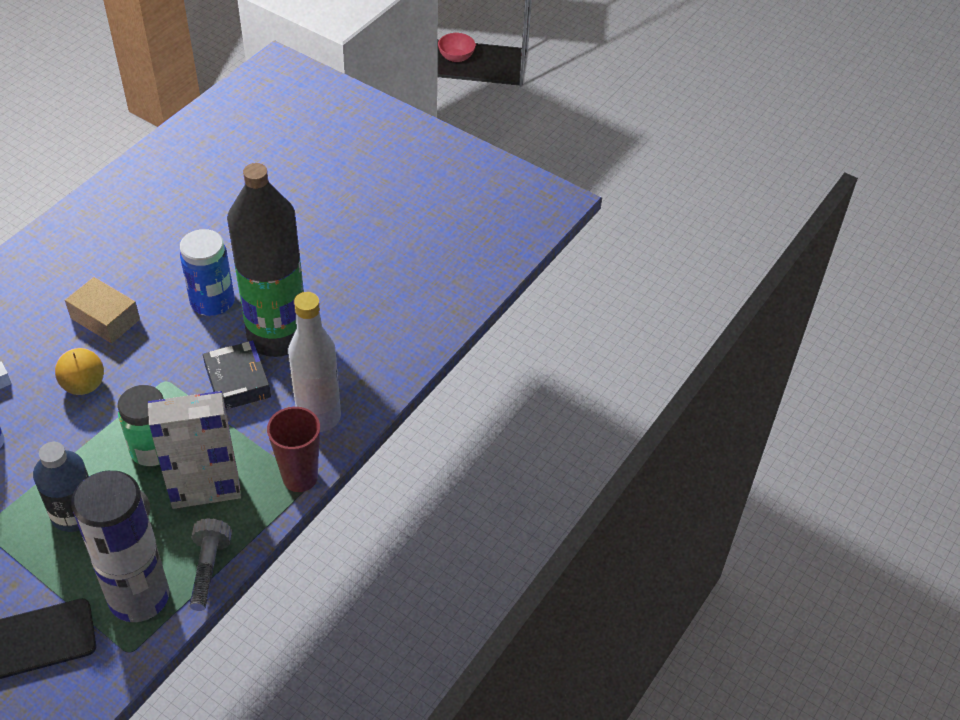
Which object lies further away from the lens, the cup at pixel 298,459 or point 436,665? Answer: Point 436,665
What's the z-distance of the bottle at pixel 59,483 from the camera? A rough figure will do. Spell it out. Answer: One hundred fifty-six centimetres
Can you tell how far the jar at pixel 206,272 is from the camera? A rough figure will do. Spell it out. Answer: One hundred seventy-nine centimetres
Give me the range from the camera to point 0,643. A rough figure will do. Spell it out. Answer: One hundred fifty-two centimetres
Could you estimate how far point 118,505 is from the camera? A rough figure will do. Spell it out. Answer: One hundred forty centimetres
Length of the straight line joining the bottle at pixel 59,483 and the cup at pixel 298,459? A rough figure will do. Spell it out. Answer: Twenty-nine centimetres
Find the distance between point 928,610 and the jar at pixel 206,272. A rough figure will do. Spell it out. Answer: One hundred fifty-nine centimetres
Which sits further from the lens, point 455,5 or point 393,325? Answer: Point 455,5
